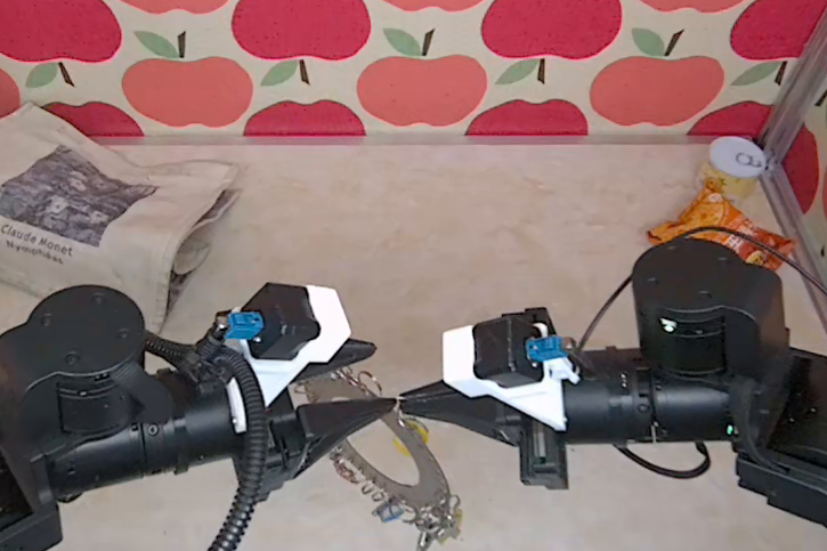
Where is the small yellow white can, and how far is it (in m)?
(734, 160), 1.137 m
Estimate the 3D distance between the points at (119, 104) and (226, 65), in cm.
18.4
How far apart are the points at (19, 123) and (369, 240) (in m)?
0.53
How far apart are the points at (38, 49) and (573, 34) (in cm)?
74.2
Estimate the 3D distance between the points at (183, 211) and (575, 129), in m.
0.60
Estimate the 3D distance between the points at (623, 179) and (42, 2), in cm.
83.7
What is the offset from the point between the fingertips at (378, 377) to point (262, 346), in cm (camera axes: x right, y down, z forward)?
-6.5, -3.7, -11.5
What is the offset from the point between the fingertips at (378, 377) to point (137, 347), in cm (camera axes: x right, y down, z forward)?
-12.4, -4.0, -13.4
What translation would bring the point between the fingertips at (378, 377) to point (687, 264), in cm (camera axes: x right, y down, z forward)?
15.9, -7.7, -9.1
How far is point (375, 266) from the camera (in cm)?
109.8
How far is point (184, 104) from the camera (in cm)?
123.4
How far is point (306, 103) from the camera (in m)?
1.23
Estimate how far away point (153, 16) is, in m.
1.12
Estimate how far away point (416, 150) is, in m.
1.24
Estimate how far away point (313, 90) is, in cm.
122.4
